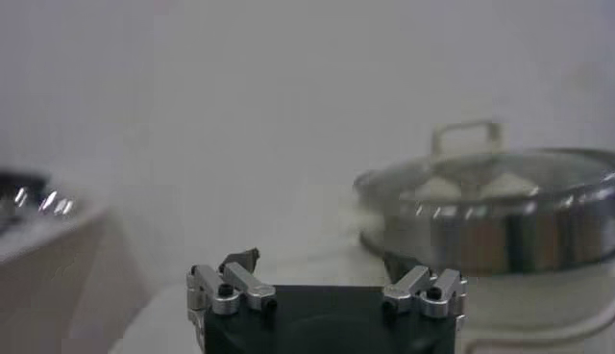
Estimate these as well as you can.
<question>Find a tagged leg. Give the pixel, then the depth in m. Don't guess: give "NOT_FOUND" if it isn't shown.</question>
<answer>NOT_FOUND</answer>
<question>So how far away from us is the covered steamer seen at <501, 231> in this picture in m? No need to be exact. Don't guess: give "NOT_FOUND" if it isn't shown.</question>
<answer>0.28 metres</answer>
